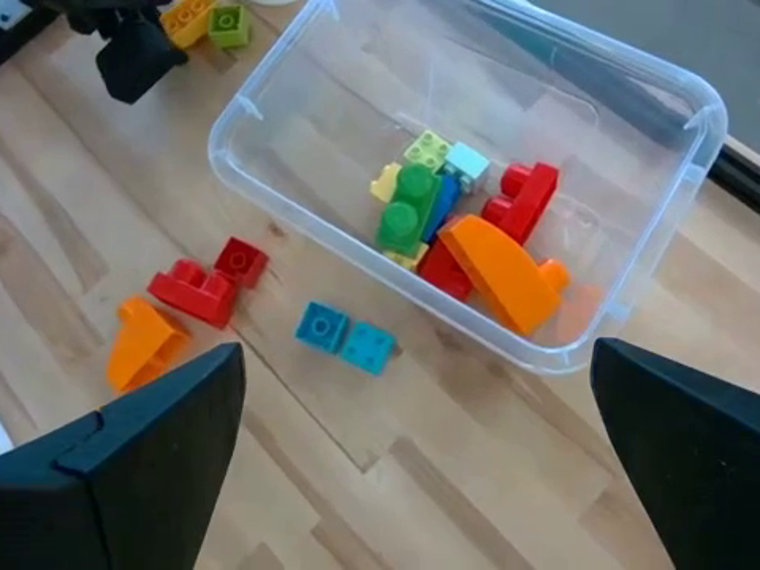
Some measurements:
Turn the picture a quarter turn counterclockwise: would the orange block at (520, 285) be above or below the red block at (200, 293)?
above
For a grab at the centre of this view, which way should the robot correct to get the orange block at (520, 285), left or right?
right
Quick one: tapping the pale yellow block at (382, 187) to move it farther from the red block at (200, 293). left or right side, as seen in the image?
left
